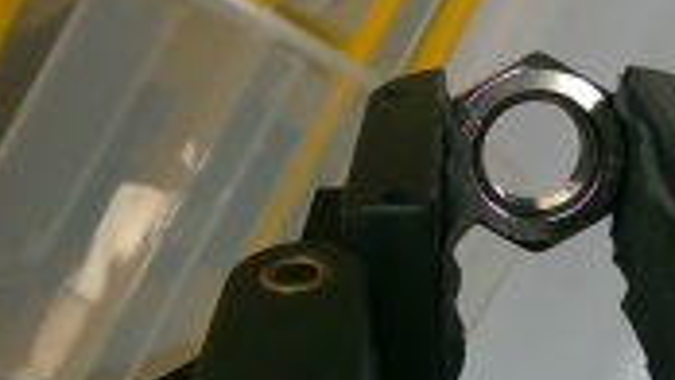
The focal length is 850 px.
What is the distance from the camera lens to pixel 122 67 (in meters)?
0.166

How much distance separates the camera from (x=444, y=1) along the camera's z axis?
0.398m

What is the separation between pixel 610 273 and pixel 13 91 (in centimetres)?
31.6

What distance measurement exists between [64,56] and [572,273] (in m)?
0.306

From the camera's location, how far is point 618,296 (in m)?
0.395

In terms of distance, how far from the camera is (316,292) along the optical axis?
7.8 centimetres

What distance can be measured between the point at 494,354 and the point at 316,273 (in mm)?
348

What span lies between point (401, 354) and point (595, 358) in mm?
338

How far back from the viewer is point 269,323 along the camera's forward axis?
0.242ft

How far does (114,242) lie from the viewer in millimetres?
196

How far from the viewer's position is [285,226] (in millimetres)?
319

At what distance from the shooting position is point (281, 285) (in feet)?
0.265

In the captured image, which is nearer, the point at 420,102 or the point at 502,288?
the point at 420,102

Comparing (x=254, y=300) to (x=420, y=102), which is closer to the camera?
(x=254, y=300)

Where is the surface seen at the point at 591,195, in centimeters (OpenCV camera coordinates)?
(3.5, 0.1, 11.1)

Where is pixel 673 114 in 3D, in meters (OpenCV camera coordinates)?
(0.041, -0.009, 0.097)

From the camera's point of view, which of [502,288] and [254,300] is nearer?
[254,300]

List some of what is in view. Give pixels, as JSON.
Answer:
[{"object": "silver hexagonal steel nut", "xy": [545, 153]}]
